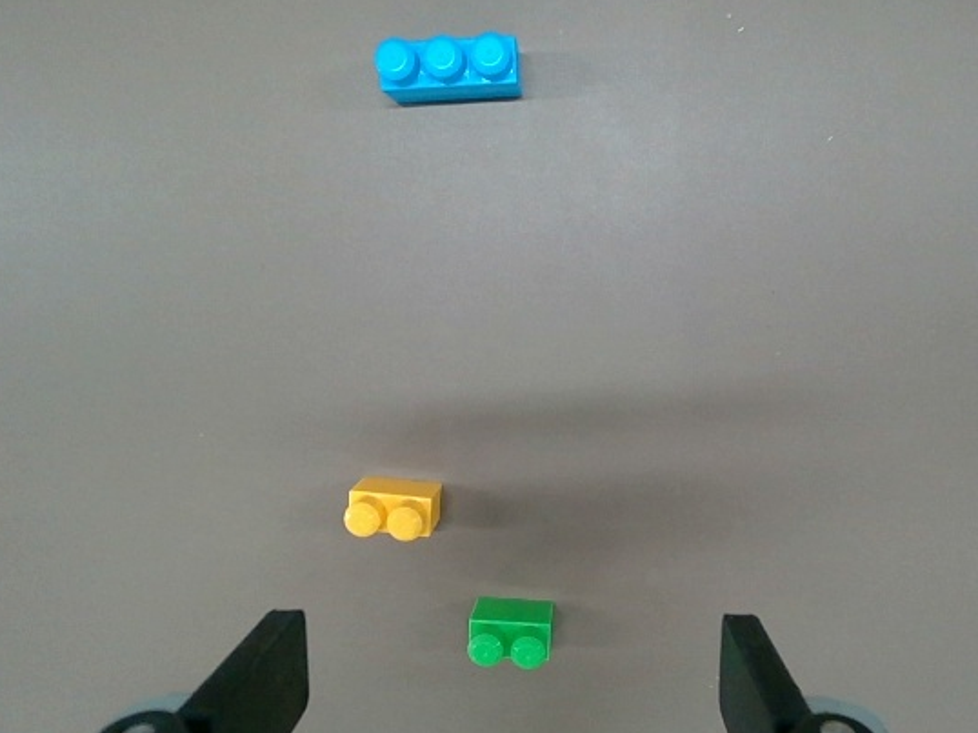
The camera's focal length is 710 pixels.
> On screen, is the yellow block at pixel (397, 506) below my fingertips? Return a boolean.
False.
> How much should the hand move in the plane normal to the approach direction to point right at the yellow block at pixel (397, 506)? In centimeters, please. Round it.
To center the yellow block at pixel (397, 506) on the tool axis, the gripper moves 11 centimeters left and 7 centimeters down.
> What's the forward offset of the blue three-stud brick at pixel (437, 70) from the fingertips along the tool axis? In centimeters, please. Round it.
32 centimeters ahead.
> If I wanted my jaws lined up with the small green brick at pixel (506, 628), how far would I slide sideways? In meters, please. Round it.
Looks like 0.03 meters left.
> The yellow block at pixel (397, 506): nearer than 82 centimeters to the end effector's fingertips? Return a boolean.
true
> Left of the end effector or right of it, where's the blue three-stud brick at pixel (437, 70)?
The blue three-stud brick at pixel (437, 70)? left.
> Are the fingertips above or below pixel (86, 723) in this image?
The fingertips appear above pixel (86, 723) in the image.
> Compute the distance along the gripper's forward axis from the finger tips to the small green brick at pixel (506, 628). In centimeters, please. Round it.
Still 35 centimeters.
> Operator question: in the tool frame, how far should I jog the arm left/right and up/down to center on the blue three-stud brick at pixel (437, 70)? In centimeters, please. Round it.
Move the gripper 7 centimeters left and 23 centimeters up.
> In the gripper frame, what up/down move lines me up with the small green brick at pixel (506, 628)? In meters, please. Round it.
The up/down offset of the small green brick at pixel (506, 628) from the tool axis, in the gripper's own frame, is 0.17 meters down.
